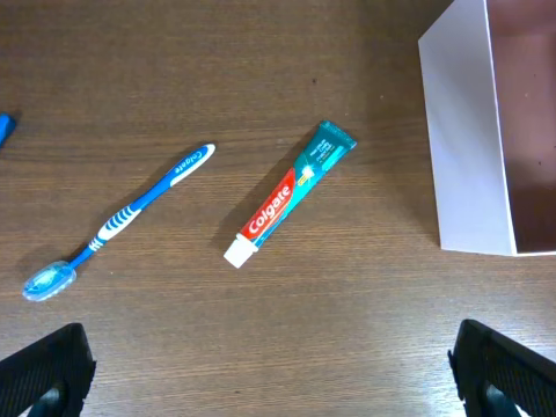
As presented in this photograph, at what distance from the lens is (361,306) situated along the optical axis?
321 mm

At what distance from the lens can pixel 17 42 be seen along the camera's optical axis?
313 millimetres

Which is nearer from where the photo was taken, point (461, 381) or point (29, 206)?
point (461, 381)

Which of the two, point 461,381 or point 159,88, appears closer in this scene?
point 461,381

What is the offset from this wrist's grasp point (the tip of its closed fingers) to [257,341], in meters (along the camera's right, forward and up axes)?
(-0.015, 0.218, -0.077)

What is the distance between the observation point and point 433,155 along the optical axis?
0.328 meters

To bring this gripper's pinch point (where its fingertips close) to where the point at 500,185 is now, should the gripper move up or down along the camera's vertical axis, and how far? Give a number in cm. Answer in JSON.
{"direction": "up", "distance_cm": 4.8}

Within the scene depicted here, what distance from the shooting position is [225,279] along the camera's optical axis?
1.030ft

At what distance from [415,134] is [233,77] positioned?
0.168m

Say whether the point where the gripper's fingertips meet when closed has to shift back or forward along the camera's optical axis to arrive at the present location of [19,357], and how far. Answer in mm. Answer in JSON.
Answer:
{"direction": "back", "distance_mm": 22}

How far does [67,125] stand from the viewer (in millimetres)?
312

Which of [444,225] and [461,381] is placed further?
[444,225]

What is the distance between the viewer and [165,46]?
0.322 metres

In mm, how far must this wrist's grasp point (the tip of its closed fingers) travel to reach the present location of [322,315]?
234

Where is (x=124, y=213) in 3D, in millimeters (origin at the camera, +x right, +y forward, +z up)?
(-123, 300, -4)

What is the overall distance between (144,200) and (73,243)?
0.226 ft

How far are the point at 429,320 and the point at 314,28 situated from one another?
275 mm

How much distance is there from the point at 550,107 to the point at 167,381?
41.5cm

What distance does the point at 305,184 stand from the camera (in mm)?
307

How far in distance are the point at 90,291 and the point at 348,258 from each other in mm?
215

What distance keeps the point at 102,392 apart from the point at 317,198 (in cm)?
23.8

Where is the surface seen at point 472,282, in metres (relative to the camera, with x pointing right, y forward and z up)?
(0.170, 0.330, -0.065)

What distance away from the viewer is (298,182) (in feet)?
1.004

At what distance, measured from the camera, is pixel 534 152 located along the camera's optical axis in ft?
1.114

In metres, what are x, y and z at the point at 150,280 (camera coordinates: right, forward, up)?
(-0.106, 0.309, -0.060)
